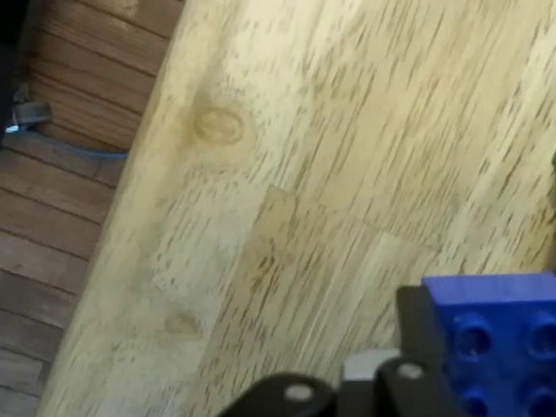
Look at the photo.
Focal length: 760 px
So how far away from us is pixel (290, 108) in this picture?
25.2 centimetres

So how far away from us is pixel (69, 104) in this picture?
114.3 centimetres

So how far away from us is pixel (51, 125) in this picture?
114.7 centimetres

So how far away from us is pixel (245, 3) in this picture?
24.8 centimetres

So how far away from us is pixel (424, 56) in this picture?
25.1 centimetres

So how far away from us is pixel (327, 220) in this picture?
25.8 centimetres

